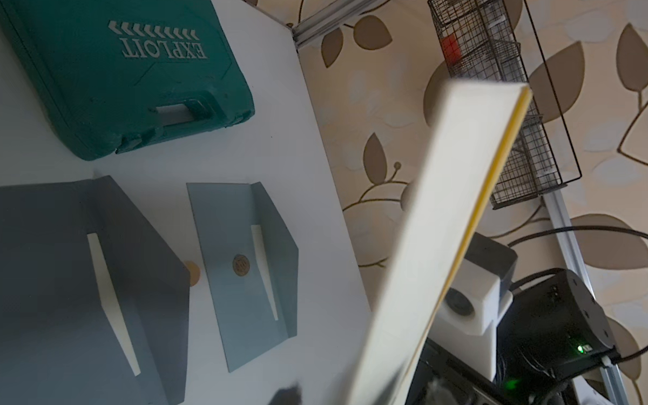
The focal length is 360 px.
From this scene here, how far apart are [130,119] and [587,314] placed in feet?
1.391

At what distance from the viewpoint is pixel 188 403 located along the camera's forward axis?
388 mm

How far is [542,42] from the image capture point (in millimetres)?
639

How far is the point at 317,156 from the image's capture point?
76.2cm

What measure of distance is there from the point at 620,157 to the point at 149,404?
770 millimetres

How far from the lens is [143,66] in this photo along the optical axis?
1.296 ft

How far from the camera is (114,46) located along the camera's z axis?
1.226 feet

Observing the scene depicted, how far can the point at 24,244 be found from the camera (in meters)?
0.318

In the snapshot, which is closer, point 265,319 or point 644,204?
point 265,319

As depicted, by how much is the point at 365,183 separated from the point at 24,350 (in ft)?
2.136

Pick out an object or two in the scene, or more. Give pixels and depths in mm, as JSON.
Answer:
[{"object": "green tool case", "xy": [106, 37], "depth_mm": 370}, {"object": "dark grey envelope", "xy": [54, 296], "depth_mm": 323}, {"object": "pale blue-grey envelope", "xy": [240, 273], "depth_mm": 492}]

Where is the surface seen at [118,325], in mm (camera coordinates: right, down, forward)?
(-185, 106, 356)

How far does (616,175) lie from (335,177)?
22.53 inches

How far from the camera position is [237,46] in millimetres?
637

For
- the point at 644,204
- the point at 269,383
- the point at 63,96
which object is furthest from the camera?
the point at 644,204

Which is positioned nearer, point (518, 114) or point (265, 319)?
point (518, 114)

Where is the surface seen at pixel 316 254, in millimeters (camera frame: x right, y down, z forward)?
(-9, 88, 654)

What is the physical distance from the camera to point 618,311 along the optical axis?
0.600m
